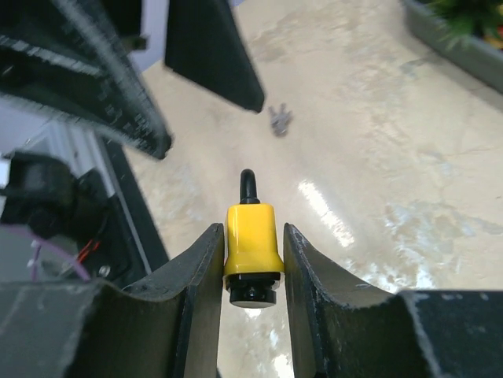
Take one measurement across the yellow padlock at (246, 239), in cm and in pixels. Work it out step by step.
True size ≈ 2.1 cm
Opposite edges: (225, 239), (276, 239)
Size in pixels = 276 - 225 = 51 px
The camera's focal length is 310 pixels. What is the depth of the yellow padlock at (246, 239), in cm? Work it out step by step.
Distance = focal length × true size / size in pixels = 310 × 2.1 / 51 = 12.8 cm
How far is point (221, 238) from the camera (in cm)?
12.9
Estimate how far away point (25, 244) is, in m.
0.50
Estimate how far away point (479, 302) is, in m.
0.03
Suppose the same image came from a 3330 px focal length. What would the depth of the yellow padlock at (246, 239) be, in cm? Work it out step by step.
Distance = focal length × true size / size in pixels = 3330 × 2.1 / 51 = 137.1 cm
